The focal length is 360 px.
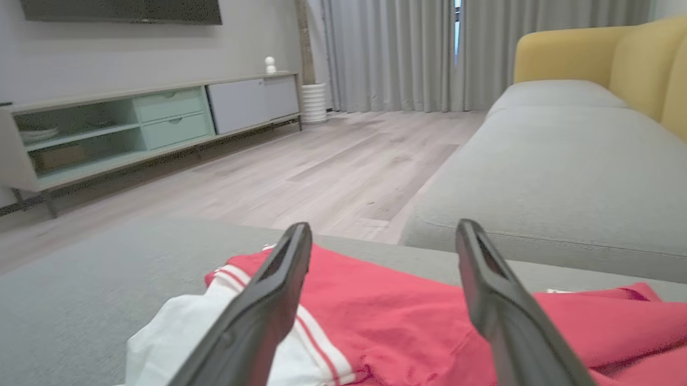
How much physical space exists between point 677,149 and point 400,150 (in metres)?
1.655

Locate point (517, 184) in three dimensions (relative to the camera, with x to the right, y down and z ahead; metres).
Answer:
(0.293, -0.014, 0.579)

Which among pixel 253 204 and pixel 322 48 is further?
pixel 322 48

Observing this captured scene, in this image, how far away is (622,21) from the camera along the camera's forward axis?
265.8cm

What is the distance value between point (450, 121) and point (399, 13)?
4.228 ft

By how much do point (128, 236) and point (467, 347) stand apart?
20.03 inches

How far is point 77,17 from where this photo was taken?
6.386ft

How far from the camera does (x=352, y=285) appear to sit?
12.00 inches

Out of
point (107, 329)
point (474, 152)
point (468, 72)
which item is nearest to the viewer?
point (107, 329)

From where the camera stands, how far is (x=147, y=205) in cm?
176.9

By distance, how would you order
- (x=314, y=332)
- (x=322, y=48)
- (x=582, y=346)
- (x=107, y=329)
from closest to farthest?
(x=582, y=346)
(x=314, y=332)
(x=107, y=329)
(x=322, y=48)

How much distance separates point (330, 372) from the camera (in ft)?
0.729

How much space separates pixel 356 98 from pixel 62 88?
2632 mm

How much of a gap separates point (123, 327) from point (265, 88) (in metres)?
2.646

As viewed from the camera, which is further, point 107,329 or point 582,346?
point 107,329

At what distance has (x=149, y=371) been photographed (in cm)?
23.7

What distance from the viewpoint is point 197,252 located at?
45.0 cm

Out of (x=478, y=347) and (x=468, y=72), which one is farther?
(x=468, y=72)

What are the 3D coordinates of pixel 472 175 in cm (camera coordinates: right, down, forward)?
(24.4, -3.2, 65.8)

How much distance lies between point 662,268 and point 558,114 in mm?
836

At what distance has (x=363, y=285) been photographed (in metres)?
0.304

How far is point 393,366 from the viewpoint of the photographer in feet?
0.739

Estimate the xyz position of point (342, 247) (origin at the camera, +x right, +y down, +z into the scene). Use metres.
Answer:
(-0.001, 0.068, 0.445)
